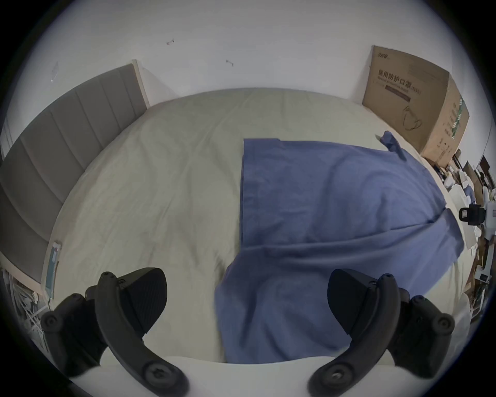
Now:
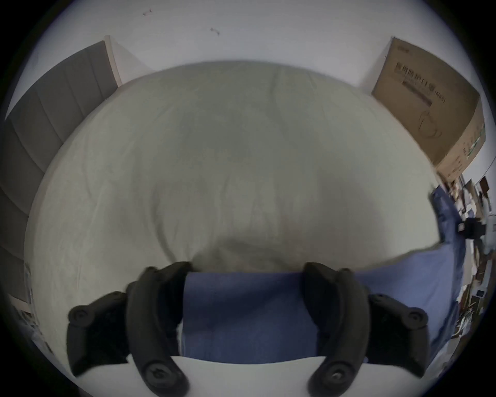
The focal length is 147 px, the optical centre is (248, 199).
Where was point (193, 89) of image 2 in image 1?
[229, 113]
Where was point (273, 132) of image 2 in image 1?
[288, 136]
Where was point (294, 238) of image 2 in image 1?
[305, 173]
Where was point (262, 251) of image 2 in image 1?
[292, 177]
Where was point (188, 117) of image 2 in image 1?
[237, 129]
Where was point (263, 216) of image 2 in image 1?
[290, 166]
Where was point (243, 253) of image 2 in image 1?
[284, 178]
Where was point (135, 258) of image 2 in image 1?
[227, 185]
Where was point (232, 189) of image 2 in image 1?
[274, 157]
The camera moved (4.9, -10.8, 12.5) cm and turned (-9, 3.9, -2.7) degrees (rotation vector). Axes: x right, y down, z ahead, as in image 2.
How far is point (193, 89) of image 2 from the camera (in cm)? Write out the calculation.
Same point in image 1: (229, 113)
Lens distortion: too large to triangulate
Estimated depth ≈ 25.5 cm
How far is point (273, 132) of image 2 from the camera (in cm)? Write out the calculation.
Same point in image 1: (288, 136)
Lens distortion: too large to triangulate
Estimated depth ≈ 17.6 cm
